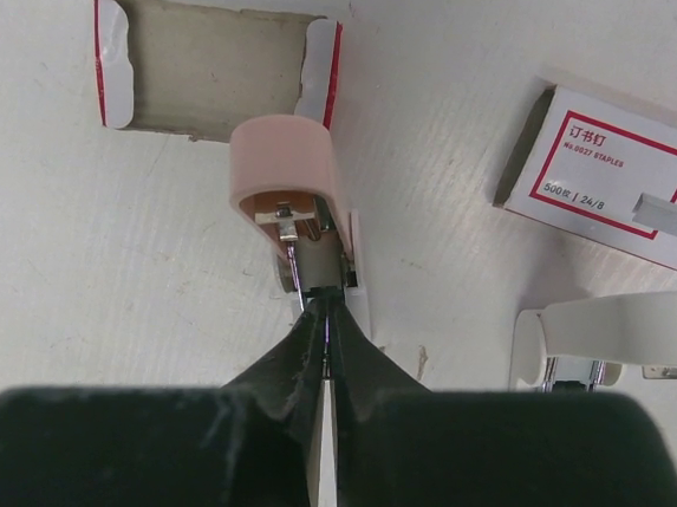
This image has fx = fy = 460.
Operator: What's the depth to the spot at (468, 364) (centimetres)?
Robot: The camera is 17.5 cm from the spot at (468, 364).
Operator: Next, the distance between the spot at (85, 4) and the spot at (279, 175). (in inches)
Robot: Somewhere around 4.3 in.
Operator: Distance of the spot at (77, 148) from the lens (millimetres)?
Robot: Looks like 157 mm.
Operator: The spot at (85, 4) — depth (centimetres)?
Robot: 14.2 cm or so.
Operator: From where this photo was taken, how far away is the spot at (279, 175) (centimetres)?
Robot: The depth is 8.7 cm.
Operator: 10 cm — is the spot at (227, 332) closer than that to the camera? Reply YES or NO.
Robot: NO
